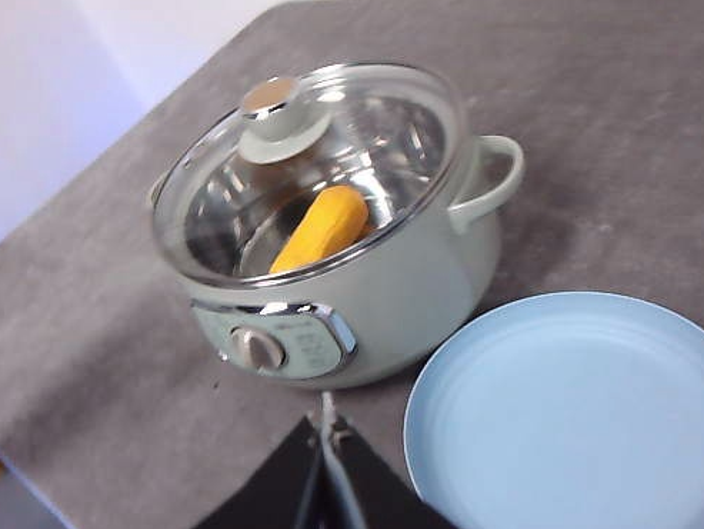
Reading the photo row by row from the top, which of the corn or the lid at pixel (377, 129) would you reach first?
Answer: The lid
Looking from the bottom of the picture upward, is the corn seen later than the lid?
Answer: No
